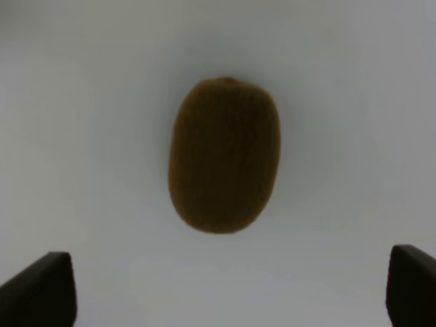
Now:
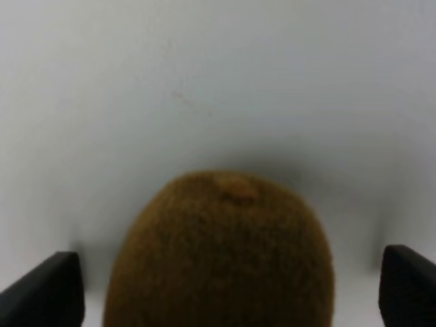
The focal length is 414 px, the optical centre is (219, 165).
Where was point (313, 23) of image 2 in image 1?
[250, 9]
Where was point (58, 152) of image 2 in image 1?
[123, 84]
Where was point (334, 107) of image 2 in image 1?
[266, 53]
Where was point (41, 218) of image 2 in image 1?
[113, 124]
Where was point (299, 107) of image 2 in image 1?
[248, 54]
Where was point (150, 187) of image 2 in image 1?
[172, 103]
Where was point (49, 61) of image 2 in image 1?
[119, 34]
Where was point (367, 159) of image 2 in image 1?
[287, 82]
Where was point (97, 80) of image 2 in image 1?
[143, 43]
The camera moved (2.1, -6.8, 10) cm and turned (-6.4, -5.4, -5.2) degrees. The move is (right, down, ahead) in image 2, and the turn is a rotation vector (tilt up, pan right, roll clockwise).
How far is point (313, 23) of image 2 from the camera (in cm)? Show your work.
Same point in image 1: (250, 9)
Lens distortion: small
With the camera's turn undone = (250, 9) rotated by (6.4, 5.4, 5.2) degrees = (309, -43)
Parallax in y = -43 - 23 = -66 px
Pixels from centre = -43 - 165 = -208 px
Depth = (focal length * move down - pixels from centre * move ahead) / parallax = (414 * (-6.8) - (-208) * 10) / (-66) = (-2815.2 - (-2080)) / (-66) = -735.2 / (-66) = 11.1 cm
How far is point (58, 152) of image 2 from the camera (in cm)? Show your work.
Same point in image 1: (123, 84)
Lens distortion: small
With the camera's turn undone = (123, 84) rotated by (6.4, 5.4, 5.2) degrees = (171, 30)
Parallax in y = 30 - 152 = -122 px
Pixels from centre = 30 - 165 = -135 px
Depth = (focal length * move down - pixels from centre * move ahead) / parallax = (414 * (-6.8) - (-135) * 10) / (-122) = (-2815.2 - (-1350)) / (-122) = -1465.2 / (-122) = 12.0 cm
